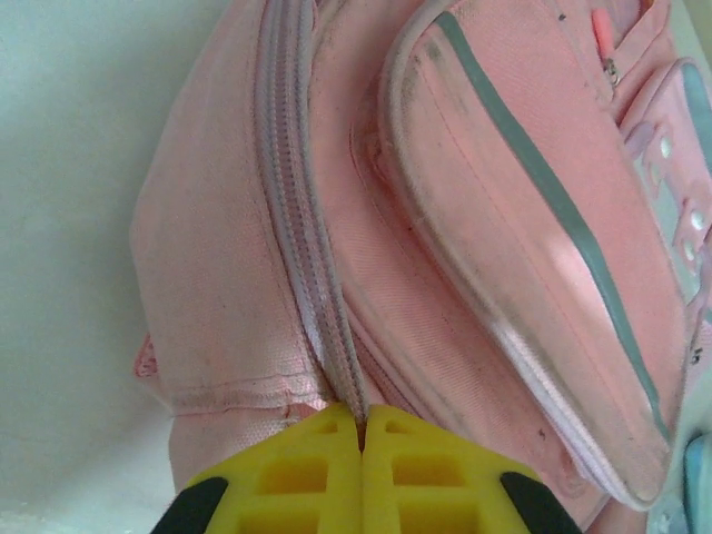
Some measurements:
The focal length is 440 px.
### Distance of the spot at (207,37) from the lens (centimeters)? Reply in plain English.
The distance between the lens and the spot at (207,37) is 18.0 cm.

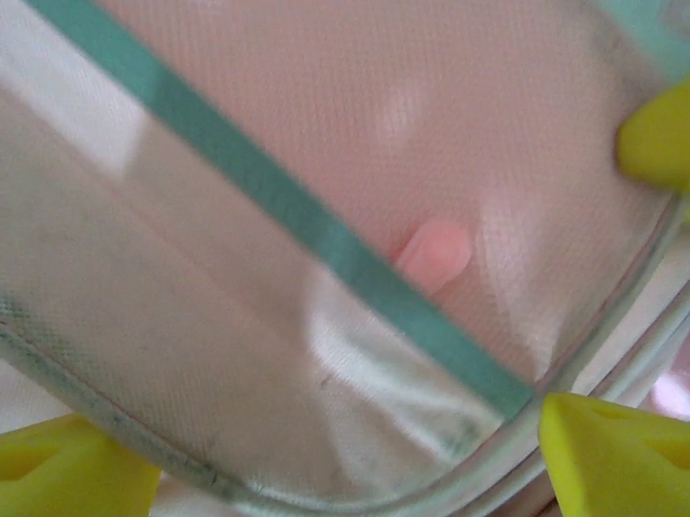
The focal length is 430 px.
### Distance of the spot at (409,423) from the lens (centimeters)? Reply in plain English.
The distance between the lens and the spot at (409,423) is 10.5 cm.

